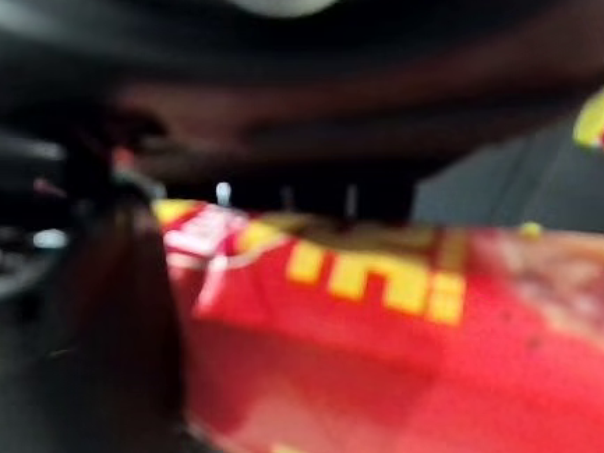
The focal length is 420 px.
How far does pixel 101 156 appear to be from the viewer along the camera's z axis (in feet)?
0.211

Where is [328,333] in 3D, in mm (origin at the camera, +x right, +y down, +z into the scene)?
(5, 21, 79)

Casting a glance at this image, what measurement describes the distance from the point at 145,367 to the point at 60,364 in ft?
0.050

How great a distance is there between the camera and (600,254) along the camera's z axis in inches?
3.27

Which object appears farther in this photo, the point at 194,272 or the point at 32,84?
the point at 194,272

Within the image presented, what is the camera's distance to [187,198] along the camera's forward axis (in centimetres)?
10.1

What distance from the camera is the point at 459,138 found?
6.5 cm

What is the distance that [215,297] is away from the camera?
0.274 feet

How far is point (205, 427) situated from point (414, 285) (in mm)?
52

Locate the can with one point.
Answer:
[467, 375]

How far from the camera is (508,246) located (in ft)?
0.284

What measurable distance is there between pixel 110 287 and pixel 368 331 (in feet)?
0.149

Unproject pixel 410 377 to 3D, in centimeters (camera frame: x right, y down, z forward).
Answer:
(2.0, 2.8, 7.6)

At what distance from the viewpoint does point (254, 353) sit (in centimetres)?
8.0

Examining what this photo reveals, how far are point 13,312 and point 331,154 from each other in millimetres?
48

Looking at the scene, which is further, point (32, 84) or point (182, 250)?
point (182, 250)

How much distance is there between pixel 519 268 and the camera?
3.24 inches

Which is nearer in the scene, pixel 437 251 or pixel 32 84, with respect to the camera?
pixel 32 84
